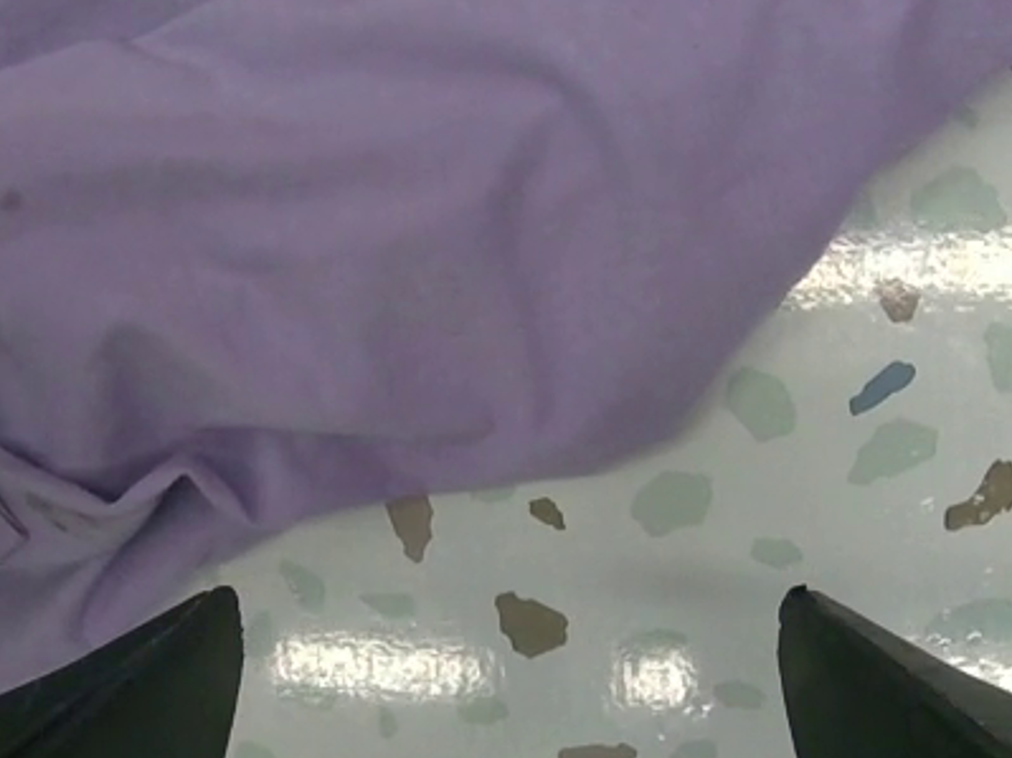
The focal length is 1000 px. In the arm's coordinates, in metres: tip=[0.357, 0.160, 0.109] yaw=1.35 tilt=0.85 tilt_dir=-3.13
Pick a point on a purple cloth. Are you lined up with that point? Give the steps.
Purple cloth: pixel (252, 206)
Spot straight below the gripper: (612, 551)
Error right in the image ≈ -0.073 m
Error up in the image ≈ 0.078 m
Image right, in the arm's axes = (cos(yaw), sin(yaw)) = (cos(1.35), sin(1.35)) = (0.219, 0.976)
Image up, in the arm's axes = (-sin(yaw), cos(yaw)) = (-0.976, 0.219)
Move = error right * image right + error up * image up = -0.073 * (0.219, 0.976) + 0.078 * (-0.976, 0.219) = (-0.092, -0.054) m
New position = tip + move = (0.357, 0.160) + (-0.092, -0.054) = (0.265, 0.106) m
Length of the move = sqrt((-0.092)^2 + (-0.054)^2) = 0.107 m
Lined up (within 0.02 m)? 0.107 >= 0.02, so no
